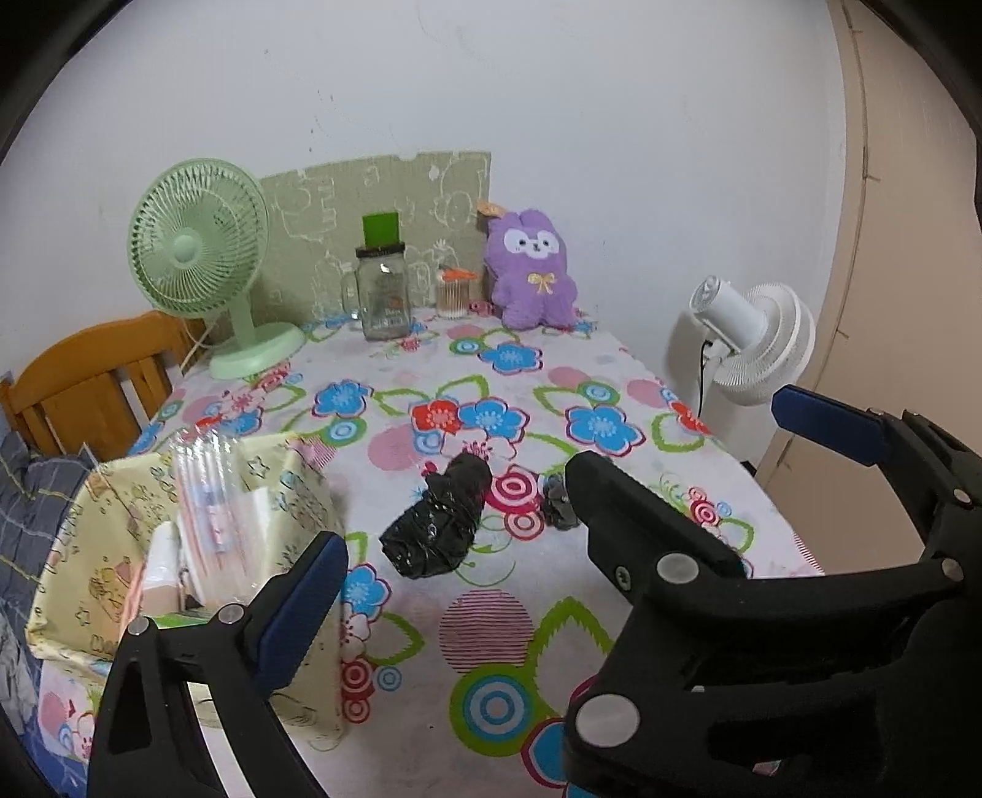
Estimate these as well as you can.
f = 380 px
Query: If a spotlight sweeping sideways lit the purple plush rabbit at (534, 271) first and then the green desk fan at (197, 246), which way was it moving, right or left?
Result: left
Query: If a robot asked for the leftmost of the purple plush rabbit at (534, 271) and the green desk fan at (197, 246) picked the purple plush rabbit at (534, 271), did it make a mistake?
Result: yes
